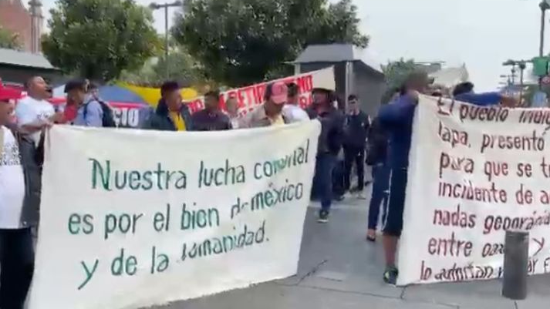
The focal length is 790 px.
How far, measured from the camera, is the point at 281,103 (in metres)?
7.25

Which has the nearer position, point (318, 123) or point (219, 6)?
point (318, 123)

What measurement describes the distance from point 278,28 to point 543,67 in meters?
10.2

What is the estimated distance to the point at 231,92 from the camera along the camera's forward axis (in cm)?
1196

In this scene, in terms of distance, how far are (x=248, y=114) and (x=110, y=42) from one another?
2380 cm

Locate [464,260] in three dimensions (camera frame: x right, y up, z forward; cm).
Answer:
(154, -86, 639)

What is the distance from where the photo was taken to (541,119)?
665 centimetres

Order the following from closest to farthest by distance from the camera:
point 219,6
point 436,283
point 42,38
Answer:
1. point 436,283
2. point 219,6
3. point 42,38

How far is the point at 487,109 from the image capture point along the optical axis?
641 cm

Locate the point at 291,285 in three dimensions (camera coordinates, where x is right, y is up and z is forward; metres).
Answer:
(0.13, -1.05, 6.31)

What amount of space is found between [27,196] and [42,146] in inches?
14.5

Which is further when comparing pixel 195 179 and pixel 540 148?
pixel 540 148

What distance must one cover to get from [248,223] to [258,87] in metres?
6.73

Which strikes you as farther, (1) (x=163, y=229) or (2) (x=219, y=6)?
(2) (x=219, y=6)

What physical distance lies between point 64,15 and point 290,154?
26.6 m

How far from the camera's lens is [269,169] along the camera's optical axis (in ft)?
20.2

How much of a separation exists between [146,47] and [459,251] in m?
27.2

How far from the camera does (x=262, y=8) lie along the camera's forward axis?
2388 centimetres

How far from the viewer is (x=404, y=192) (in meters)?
6.31

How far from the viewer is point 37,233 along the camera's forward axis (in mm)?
4666

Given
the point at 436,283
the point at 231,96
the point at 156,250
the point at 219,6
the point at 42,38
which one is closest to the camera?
the point at 156,250

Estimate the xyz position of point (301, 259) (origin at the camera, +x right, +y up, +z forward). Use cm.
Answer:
(25, -98, 734)

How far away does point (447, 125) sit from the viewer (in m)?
6.27
